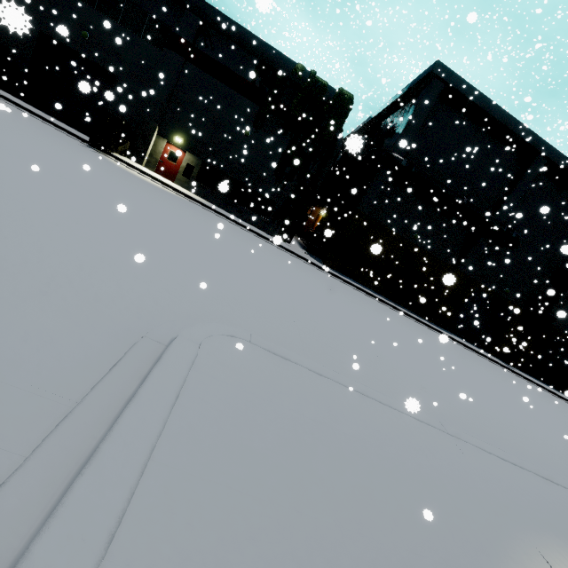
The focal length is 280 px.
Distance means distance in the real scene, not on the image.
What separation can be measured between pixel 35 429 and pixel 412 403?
12.4ft

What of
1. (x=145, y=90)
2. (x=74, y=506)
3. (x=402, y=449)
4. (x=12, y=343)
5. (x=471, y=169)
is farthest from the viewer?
(x=471, y=169)

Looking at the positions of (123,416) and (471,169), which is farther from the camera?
(471,169)

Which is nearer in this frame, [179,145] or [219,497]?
[219,497]

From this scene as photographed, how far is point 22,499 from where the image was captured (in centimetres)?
179

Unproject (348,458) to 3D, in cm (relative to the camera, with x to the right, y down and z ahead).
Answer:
(77, 209, 340)

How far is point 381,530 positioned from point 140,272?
5460 mm

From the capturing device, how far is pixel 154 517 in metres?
1.90

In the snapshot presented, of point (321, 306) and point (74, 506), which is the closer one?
point (74, 506)

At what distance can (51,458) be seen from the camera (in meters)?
2.06

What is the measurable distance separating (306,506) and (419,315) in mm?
25413

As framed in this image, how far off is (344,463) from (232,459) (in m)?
1.45

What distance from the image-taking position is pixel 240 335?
474 cm

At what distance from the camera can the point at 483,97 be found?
779 inches

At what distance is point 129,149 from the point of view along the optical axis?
20000 mm

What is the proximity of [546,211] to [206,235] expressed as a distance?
34.7ft

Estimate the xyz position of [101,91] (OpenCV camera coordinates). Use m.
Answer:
(-12.34, -13.00, 19.22)

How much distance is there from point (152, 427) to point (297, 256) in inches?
719

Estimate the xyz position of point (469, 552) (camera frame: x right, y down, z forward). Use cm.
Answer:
(199, 287, 304)

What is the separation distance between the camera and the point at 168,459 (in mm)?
2291

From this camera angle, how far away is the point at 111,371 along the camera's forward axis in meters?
3.03

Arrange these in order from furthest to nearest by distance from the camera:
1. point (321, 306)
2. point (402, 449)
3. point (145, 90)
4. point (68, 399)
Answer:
1. point (145, 90)
2. point (321, 306)
3. point (402, 449)
4. point (68, 399)

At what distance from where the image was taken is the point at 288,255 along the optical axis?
19391 mm
